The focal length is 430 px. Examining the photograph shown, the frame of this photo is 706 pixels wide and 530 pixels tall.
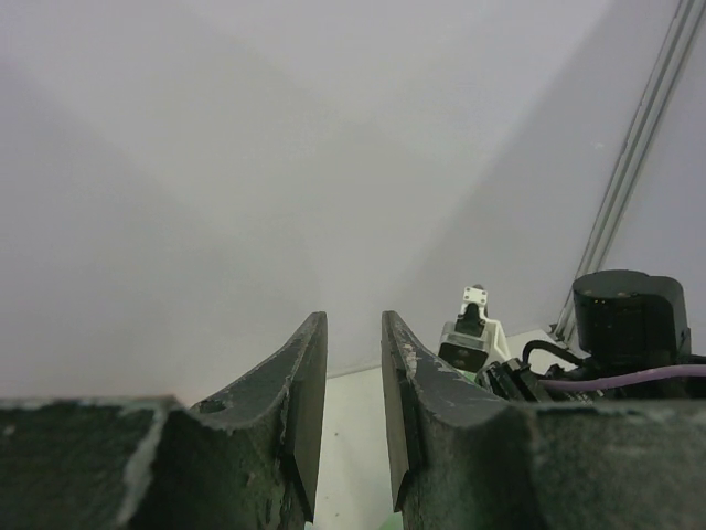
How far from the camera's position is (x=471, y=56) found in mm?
622

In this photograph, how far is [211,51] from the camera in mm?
507

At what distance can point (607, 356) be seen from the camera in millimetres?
315

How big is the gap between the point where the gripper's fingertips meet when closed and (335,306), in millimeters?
631

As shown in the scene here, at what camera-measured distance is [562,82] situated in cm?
69.5

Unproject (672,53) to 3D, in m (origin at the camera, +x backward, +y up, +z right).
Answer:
(-0.712, 0.352, 0.523)

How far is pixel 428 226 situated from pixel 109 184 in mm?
488

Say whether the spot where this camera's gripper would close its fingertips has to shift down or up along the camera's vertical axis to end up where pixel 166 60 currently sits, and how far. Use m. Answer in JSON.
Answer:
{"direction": "up", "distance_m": 0.256}

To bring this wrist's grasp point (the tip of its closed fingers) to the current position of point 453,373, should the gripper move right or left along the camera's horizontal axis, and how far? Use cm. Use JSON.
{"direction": "right", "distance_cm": 2.2}

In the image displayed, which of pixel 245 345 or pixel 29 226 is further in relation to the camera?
pixel 245 345

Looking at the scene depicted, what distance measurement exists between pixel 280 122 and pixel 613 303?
45.4cm

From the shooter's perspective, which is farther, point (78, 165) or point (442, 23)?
point (442, 23)

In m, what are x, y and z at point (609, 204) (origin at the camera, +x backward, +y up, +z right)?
(-0.864, 0.120, 0.505)

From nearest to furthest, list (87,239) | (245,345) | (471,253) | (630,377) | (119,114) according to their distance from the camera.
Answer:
(630,377) < (119,114) < (87,239) < (245,345) < (471,253)

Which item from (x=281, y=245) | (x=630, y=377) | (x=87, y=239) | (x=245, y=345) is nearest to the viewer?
(x=630, y=377)

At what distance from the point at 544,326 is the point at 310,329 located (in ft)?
3.360

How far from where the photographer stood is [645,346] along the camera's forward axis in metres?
0.302

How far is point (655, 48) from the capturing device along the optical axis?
0.722 meters

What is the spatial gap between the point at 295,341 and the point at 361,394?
2.471 ft

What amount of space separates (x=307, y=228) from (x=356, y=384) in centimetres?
35.1

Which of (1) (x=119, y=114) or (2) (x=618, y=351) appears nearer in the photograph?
(2) (x=618, y=351)

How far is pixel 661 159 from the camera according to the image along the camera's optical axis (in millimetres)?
774

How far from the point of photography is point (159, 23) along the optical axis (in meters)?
0.476

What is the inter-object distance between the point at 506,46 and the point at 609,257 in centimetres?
51.5

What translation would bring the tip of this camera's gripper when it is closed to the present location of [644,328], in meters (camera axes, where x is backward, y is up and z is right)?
(-0.149, -0.026, 0.202)

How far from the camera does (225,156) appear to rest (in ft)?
1.886

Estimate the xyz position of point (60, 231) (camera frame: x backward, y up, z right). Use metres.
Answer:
(-0.551, 0.043, -0.388)
